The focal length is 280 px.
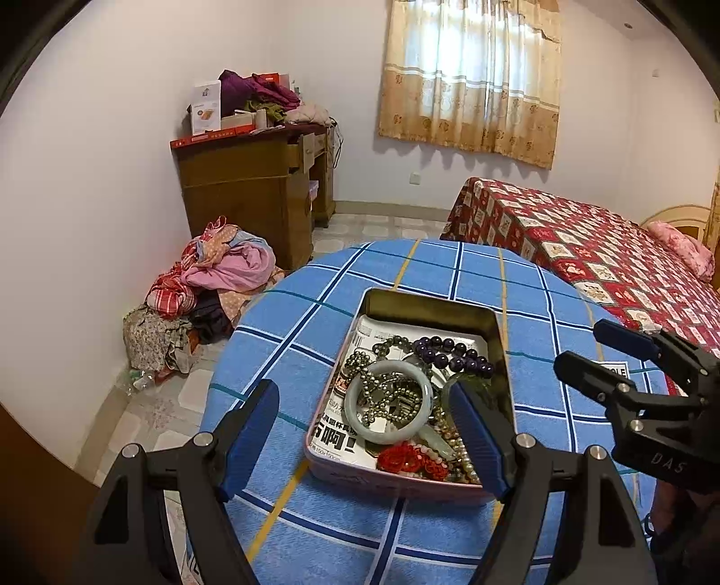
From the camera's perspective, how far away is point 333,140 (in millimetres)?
1824

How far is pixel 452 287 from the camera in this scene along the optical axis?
0.384m

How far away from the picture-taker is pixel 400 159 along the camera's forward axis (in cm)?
197.2

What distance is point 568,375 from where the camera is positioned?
0.120 meters

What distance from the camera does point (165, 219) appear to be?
97.4 centimetres

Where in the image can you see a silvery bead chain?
(387, 398)

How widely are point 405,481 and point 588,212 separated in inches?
65.92

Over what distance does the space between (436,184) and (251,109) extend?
1.564 metres

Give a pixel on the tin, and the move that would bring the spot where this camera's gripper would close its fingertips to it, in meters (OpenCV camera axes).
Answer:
[497, 360], offset (0.131, 0.014, 0.112)

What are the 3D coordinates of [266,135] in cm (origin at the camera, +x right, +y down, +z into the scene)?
(-39.2, -71.0, 91.1)

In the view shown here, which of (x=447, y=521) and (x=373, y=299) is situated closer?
(x=447, y=521)

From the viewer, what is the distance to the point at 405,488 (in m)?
0.152

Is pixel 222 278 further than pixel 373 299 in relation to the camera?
Yes

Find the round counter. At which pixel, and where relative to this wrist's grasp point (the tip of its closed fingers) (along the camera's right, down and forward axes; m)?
(315, 324), offset (-0.053, -0.018, 0.178)

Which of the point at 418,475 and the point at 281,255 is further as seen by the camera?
the point at 281,255

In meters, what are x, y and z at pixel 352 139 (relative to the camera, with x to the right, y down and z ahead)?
(-0.088, -1.348, 1.887)

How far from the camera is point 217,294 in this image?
102.2 cm

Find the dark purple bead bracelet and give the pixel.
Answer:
(455,353)

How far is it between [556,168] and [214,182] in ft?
8.375

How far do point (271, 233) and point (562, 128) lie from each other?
7.958ft

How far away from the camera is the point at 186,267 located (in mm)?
997
